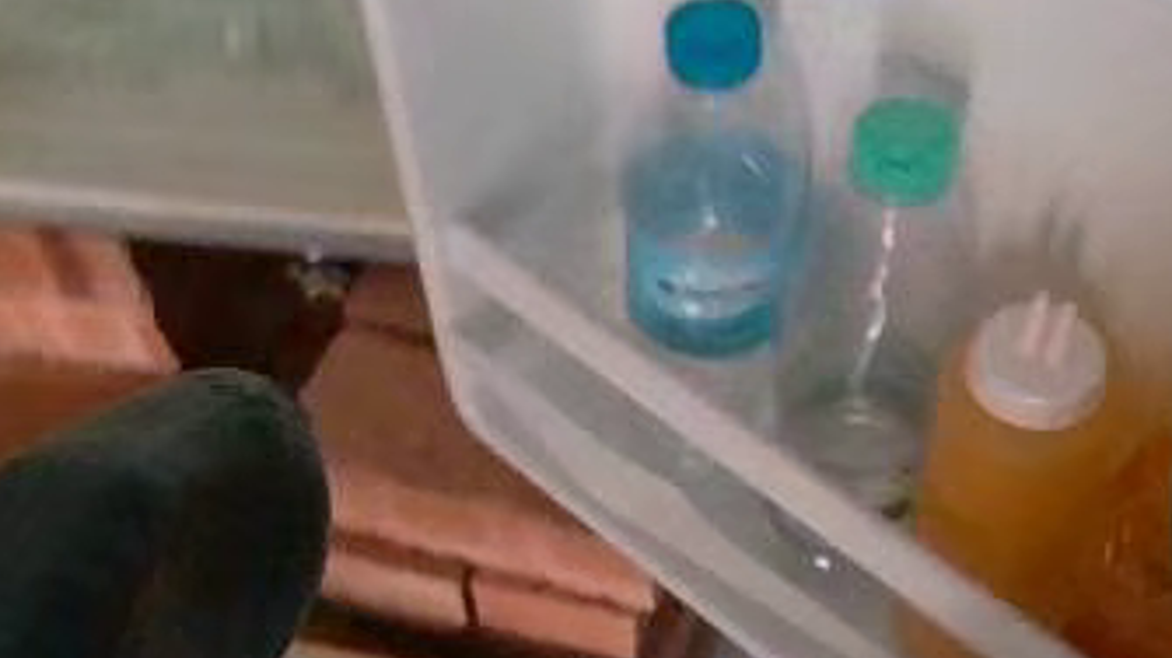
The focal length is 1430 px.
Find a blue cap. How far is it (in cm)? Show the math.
Location: (715, 50)
Opposite edges: (666, 43), (760, 43)
Span in the image = 760 - 666 = 94 px
Real span ≈ 2.8 cm
Distance from the camera = focal length · real span / span in the image = 1430 · 2.8 / 94 = 42.6 cm
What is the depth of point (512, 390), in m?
0.559
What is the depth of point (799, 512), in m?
0.462
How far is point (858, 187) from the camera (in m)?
0.428
